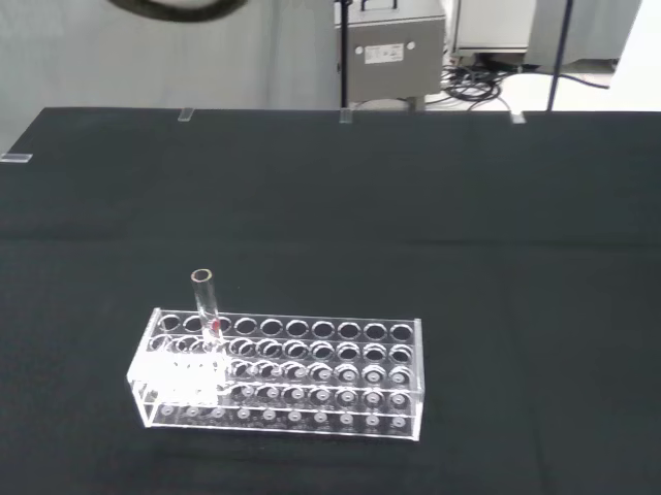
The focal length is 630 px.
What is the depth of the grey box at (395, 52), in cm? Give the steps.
Real size ≈ 33.7 cm
Edge pixels: (349, 52), (442, 53)
Apparent size = sqrt((442 - 349)^2 + (53 - 52)^2) = 93 px
Depth = focal length * real size / apparent size = 630 * 33.7 / 93 = 228.3 cm
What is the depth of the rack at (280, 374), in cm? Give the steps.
Real size ≈ 25.3 cm
Edge pixels: (138, 347), (422, 362)
Apparent size = sqrt((422 - 138)^2 + (362 - 347)^2) = 284 px
Depth = focal length * real size / apparent size = 630 * 25.3 / 284 = 56.1 cm
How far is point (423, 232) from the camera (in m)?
0.795
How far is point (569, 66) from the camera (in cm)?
290.1
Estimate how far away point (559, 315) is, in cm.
68.7
